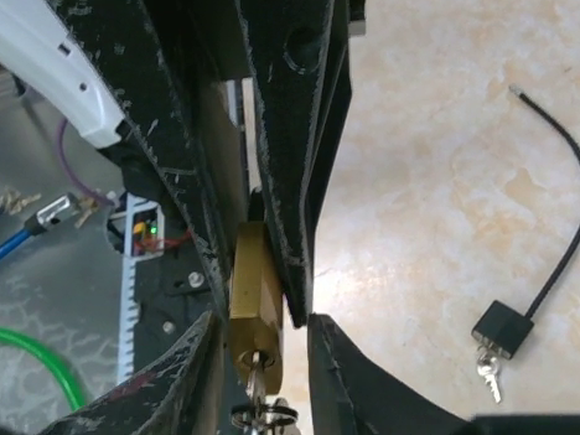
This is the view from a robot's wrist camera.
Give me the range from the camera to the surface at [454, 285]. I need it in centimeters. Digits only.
43.5

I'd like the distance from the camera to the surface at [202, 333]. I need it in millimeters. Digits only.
122

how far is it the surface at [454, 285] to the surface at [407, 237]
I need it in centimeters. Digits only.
5.9

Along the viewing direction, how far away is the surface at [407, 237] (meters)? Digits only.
0.467

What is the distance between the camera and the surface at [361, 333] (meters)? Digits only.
0.436

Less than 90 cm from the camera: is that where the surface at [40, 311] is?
Yes

